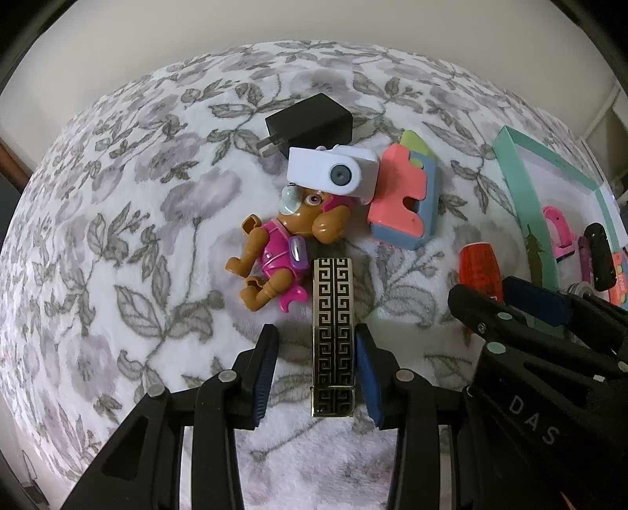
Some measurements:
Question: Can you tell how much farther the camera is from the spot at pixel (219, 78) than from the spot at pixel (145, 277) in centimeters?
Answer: roughly 8.2 centimeters

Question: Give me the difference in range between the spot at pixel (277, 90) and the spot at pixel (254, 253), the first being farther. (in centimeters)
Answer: roughly 8.1 centimeters

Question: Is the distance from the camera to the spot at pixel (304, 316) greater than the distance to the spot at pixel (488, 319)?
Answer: yes

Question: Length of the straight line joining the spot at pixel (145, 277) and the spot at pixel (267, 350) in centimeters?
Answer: roughly 10.7 centimeters

